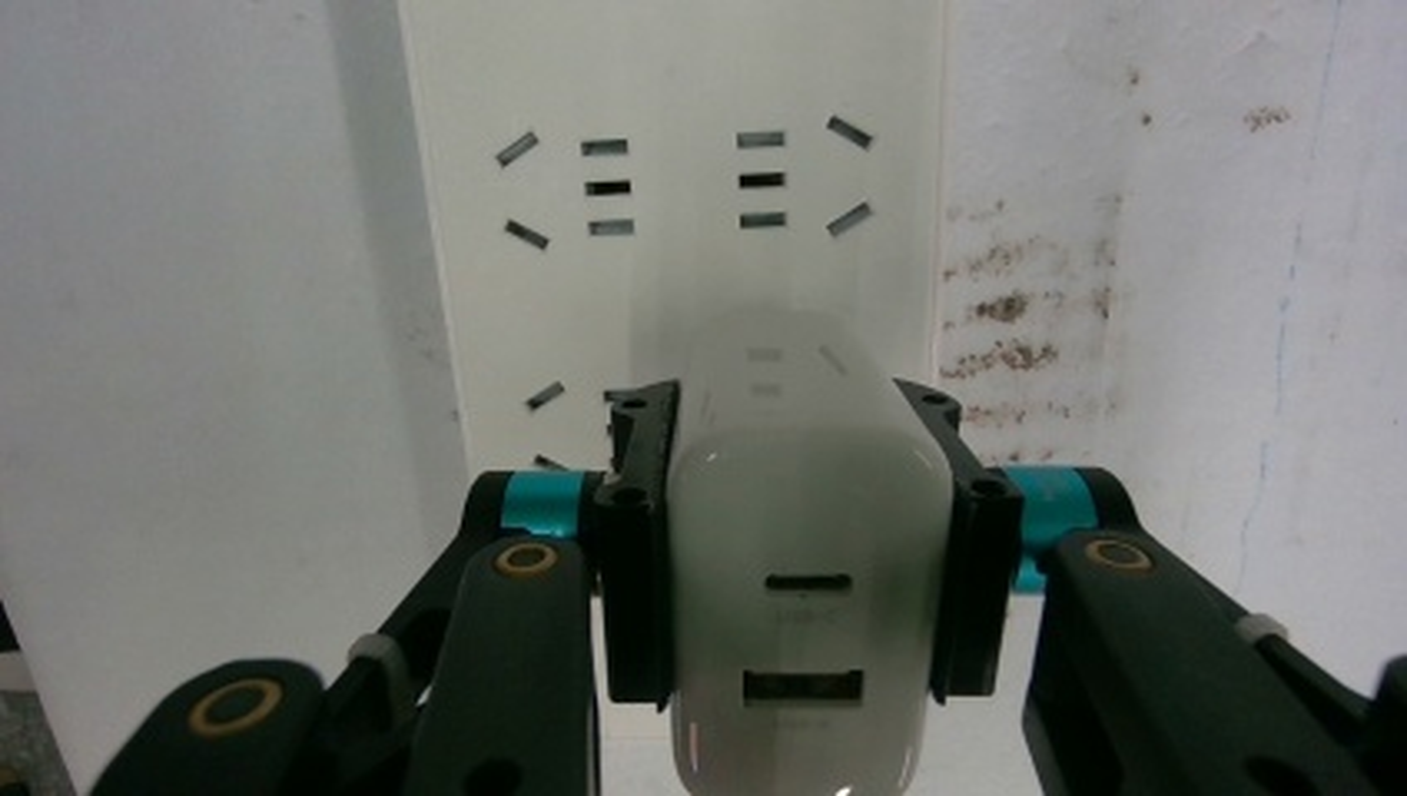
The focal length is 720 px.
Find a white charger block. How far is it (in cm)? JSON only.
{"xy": [808, 472], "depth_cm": 7.3}
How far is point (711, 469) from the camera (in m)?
0.073
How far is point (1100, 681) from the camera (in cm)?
5.9
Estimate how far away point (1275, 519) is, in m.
0.164
